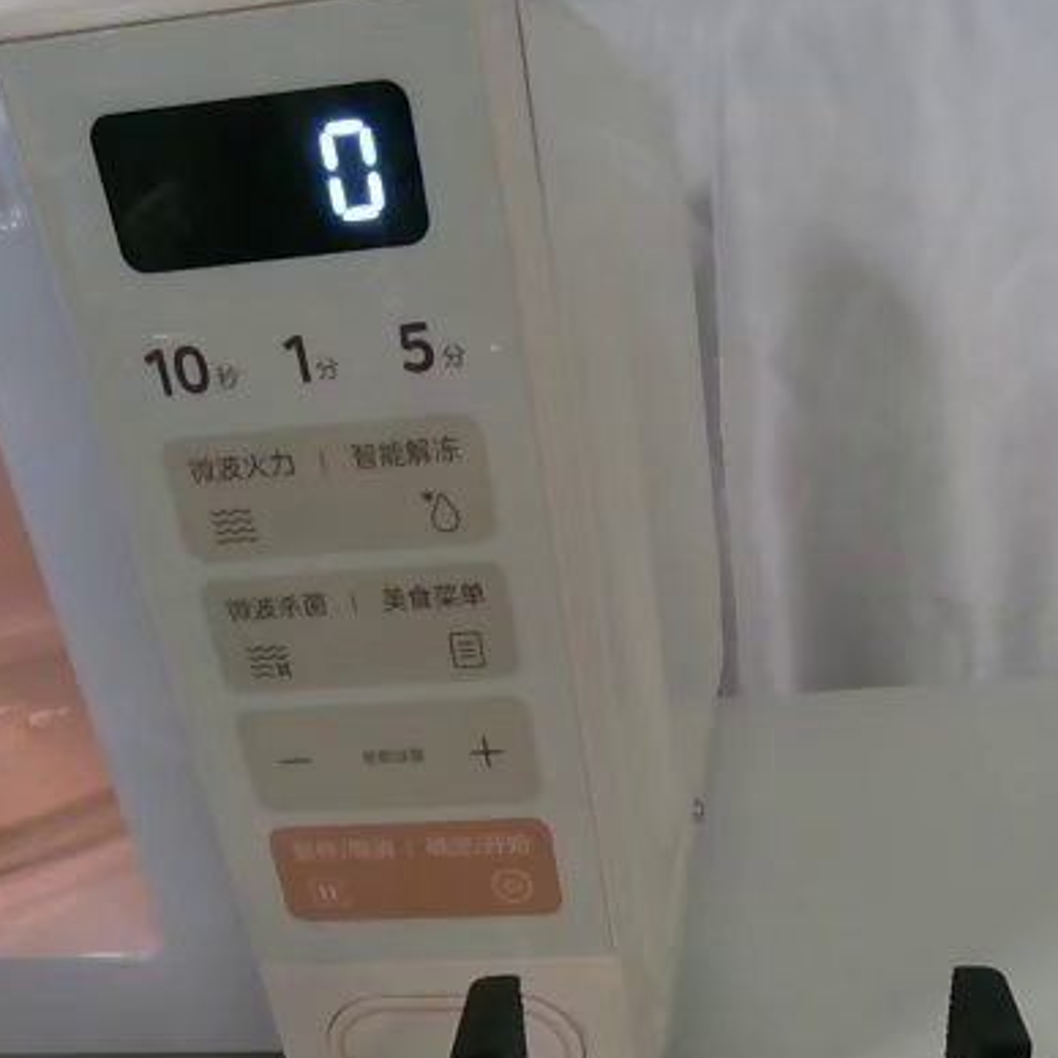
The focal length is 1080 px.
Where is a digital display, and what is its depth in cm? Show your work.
Pixel: (260, 178)
Opposite edges: (106, 199), (417, 159)
Size in pixels = √((417 - 106)² + (199 - 159)²) = 314 px
Real size ≈ 5.2 cm
Depth = focal length · real size / size in pixels = 1080 · 5.2 / 314 = 17.9 cm
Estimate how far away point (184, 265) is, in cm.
17.5
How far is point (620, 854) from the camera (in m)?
0.222
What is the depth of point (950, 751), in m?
0.431
